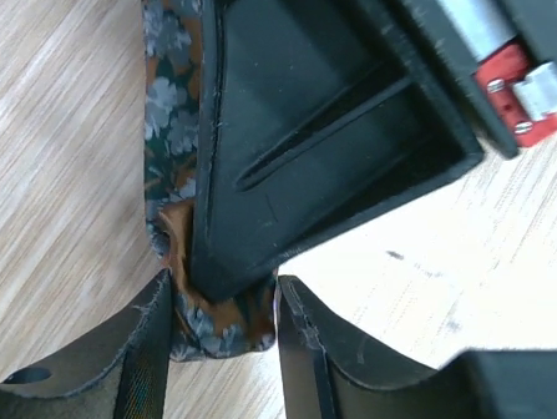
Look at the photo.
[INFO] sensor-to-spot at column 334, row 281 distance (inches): 8
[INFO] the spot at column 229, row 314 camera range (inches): 6
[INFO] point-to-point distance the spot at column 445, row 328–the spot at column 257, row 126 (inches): 5
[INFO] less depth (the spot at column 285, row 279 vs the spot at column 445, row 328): spot at column 285, row 279
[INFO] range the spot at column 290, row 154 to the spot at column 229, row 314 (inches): 2
